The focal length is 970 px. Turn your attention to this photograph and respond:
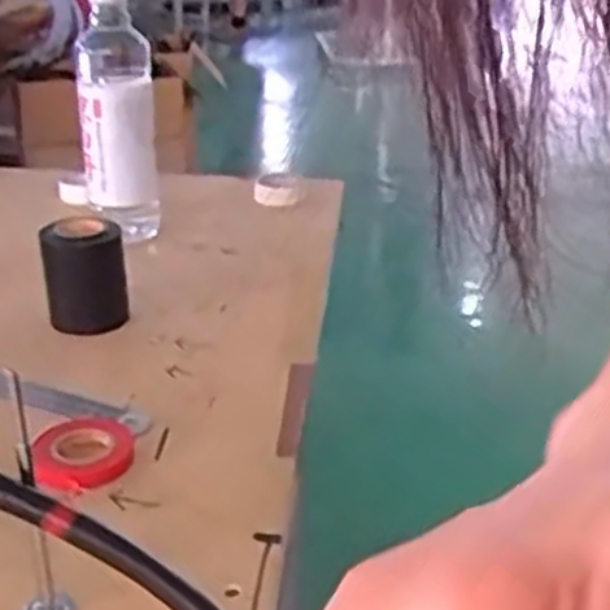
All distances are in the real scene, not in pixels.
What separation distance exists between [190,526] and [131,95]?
18.41 inches

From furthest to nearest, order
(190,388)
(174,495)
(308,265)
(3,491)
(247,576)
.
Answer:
(308,265), (190,388), (174,495), (247,576), (3,491)

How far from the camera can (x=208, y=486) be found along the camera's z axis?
1.796 ft

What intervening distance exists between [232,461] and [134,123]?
38.5 cm

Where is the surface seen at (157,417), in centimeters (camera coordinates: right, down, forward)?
(-9.5, 7.2, 61.7)

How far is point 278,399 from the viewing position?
64.4cm

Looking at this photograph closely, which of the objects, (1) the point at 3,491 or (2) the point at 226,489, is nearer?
(1) the point at 3,491

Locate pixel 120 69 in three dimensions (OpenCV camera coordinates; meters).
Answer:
(-0.160, -0.203, 0.843)

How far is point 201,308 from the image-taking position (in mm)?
769

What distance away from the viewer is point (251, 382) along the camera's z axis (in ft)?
2.155

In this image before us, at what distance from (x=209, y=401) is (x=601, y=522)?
1.554 ft

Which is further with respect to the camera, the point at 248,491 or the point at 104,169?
the point at 104,169

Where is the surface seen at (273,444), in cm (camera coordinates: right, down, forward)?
(-2.0, 8.7, 59.5)

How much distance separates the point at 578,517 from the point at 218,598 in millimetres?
316

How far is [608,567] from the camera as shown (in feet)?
0.541

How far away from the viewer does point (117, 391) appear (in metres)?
0.645

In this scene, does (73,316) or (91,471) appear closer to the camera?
(91,471)

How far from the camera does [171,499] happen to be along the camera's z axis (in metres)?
0.536

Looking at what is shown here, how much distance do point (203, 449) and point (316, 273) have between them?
0.285 m

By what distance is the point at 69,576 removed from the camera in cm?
46.4

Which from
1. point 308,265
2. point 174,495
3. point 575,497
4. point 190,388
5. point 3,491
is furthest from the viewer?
point 308,265

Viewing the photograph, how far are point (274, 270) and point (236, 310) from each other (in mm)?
84

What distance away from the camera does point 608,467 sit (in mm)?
198
